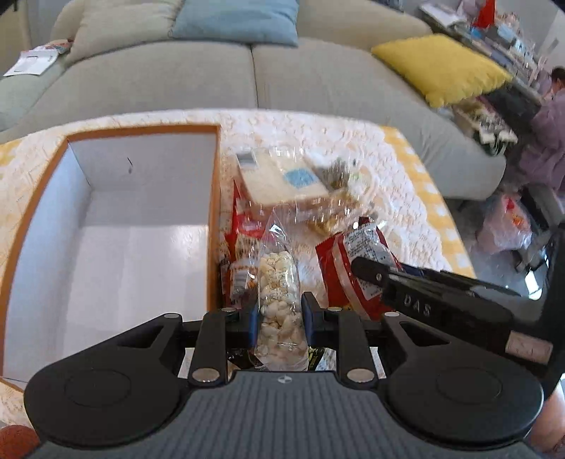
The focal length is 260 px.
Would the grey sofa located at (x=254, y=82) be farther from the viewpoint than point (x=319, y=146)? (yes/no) Yes.
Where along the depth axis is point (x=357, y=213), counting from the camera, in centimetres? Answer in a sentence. From the viewpoint of this photo, point (x=357, y=213) is 35.7 cm away.
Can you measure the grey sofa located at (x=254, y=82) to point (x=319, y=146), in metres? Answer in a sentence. A string stretched from the grey sofa located at (x=254, y=82) to point (x=319, y=146) would measure 0.303 m.
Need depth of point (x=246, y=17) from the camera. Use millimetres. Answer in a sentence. Seen from the camera, point (x=246, y=17) lies at a depth of 643 mm.
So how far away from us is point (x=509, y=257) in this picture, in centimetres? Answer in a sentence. Point (x=509, y=257) appears at a camera distance of 102.9 cm.
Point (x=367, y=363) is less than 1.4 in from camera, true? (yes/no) No.
